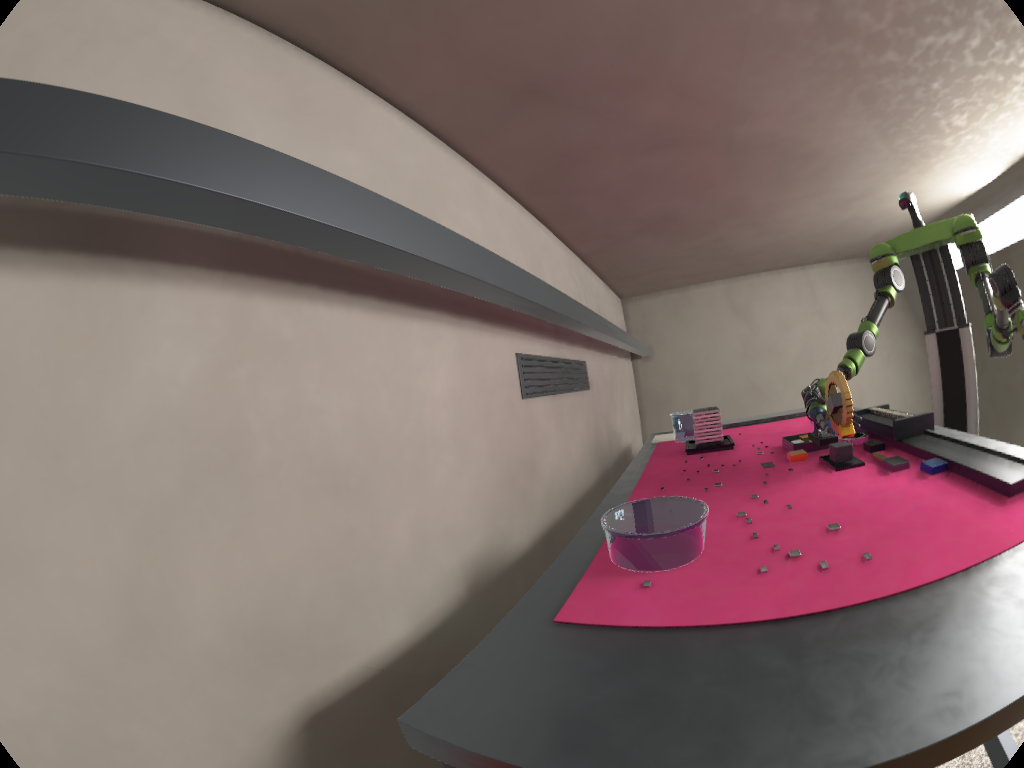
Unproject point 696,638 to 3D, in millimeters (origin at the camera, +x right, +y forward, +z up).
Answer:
(229, 353, -316)

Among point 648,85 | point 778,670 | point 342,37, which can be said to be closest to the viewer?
point 778,670

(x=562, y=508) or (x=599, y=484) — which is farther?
(x=599, y=484)

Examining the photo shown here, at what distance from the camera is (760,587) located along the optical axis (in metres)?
0.405

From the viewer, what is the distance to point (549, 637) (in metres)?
0.430

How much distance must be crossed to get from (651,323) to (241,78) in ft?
9.691

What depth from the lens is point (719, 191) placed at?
3.982ft

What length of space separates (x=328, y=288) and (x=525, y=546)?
0.773 meters

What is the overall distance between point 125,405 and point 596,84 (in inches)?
40.73

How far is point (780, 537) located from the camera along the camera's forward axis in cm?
52.7

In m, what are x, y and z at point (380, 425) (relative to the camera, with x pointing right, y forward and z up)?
(-0.208, 0.569, -0.066)

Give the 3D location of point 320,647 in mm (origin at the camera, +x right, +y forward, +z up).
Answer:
(-259, 375, -356)

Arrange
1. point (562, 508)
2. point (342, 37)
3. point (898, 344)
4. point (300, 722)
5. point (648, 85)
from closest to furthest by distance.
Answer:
1. point (300, 722)
2. point (342, 37)
3. point (648, 85)
4. point (562, 508)
5. point (898, 344)

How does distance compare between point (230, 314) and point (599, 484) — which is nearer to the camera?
point (230, 314)

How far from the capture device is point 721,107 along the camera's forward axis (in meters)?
0.722

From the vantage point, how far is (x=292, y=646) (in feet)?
1.117

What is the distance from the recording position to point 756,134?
2.687 ft

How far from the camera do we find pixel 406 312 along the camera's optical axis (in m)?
0.662

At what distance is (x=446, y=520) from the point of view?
2.202 ft

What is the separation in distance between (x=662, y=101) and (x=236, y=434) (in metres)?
1.126

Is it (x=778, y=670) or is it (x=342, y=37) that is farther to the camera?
(x=342, y=37)

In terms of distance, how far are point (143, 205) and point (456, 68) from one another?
27.02 inches

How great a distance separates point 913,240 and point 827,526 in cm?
135.6
